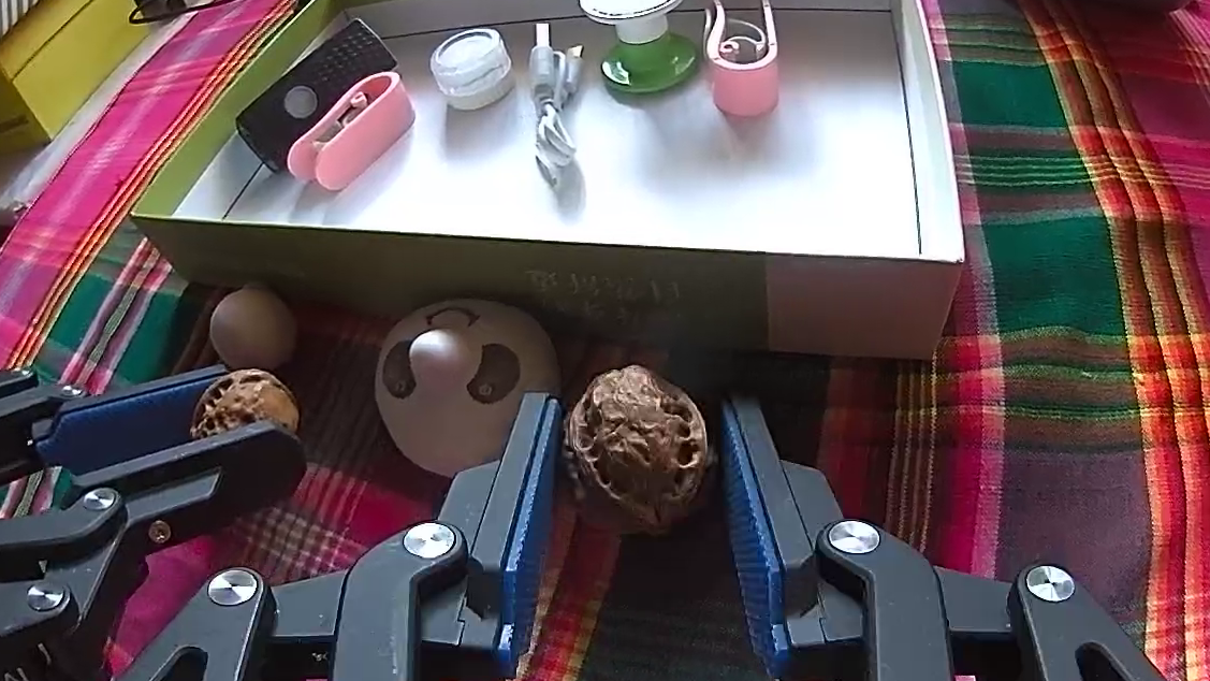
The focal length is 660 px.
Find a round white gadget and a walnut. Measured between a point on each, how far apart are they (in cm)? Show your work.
Round white gadget: pixel (472, 67), depth ≈ 21.6 cm
Walnut: pixel (639, 459), depth ≈ 10.5 cm
Offset in the image plane ≈ 11.1 cm
Depth offset = 21.6 − 10.5 = 11.1 cm
Total distance = √(offset in the image plane² + depth offset²) = √(11.1² + 11.1²) = 15.7 cm
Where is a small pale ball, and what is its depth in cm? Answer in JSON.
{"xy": [251, 329], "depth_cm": 15.5}
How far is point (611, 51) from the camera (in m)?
0.223
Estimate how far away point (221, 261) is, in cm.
17.7
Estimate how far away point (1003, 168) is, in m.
0.166
